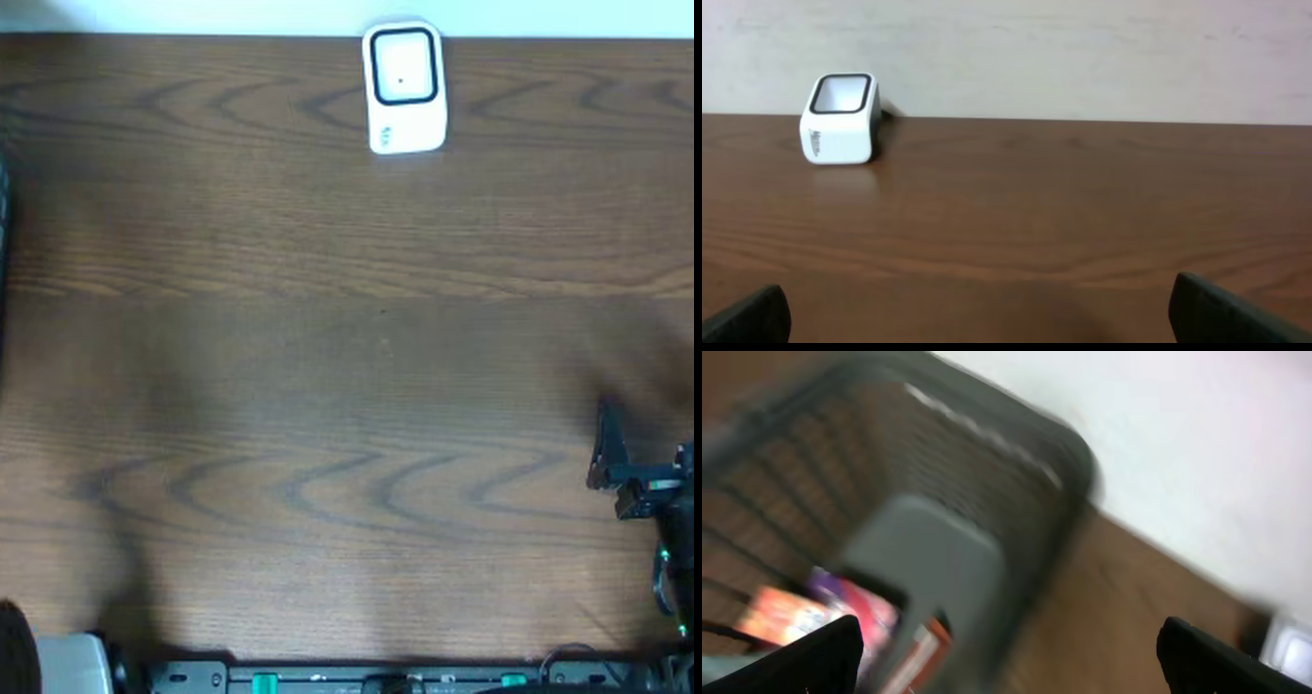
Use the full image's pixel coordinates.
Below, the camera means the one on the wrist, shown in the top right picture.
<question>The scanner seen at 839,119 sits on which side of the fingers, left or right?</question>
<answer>Left</answer>
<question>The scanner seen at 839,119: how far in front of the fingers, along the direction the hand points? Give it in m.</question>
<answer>Around 0.372 m</answer>
